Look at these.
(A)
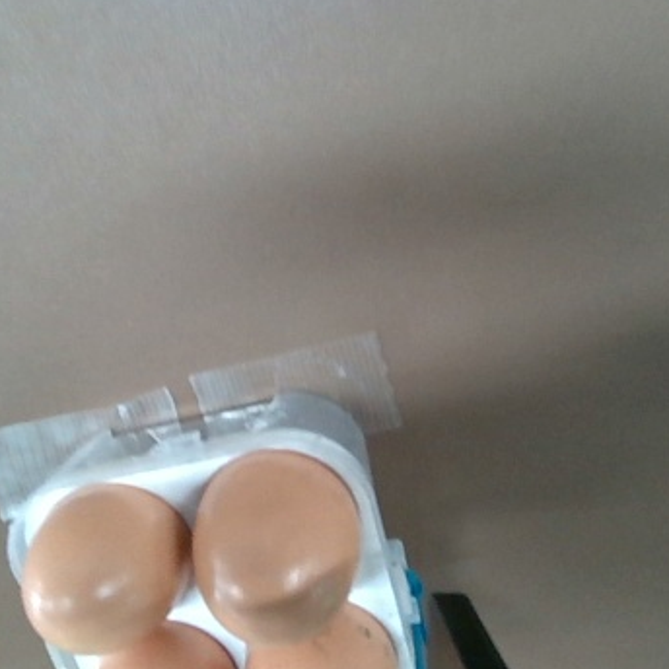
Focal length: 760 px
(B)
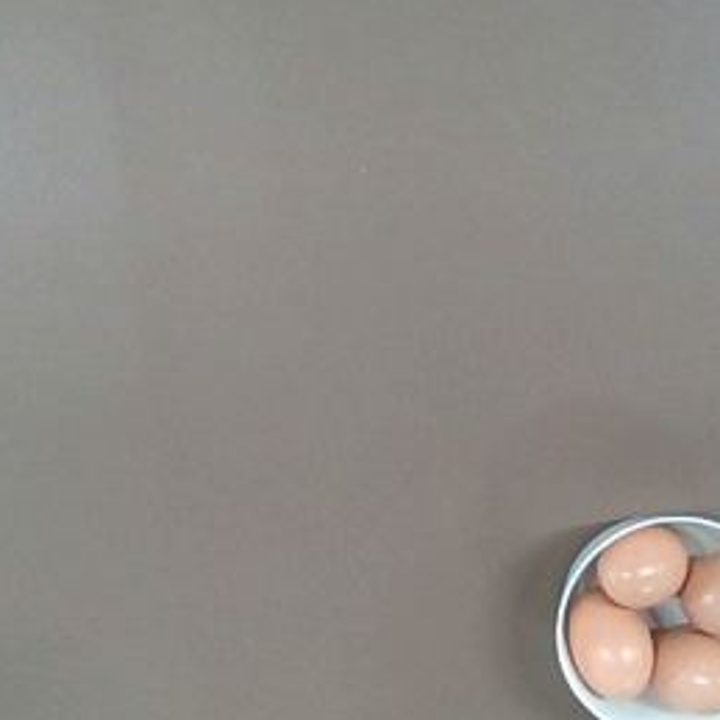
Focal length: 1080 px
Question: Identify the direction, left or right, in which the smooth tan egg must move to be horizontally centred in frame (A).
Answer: right

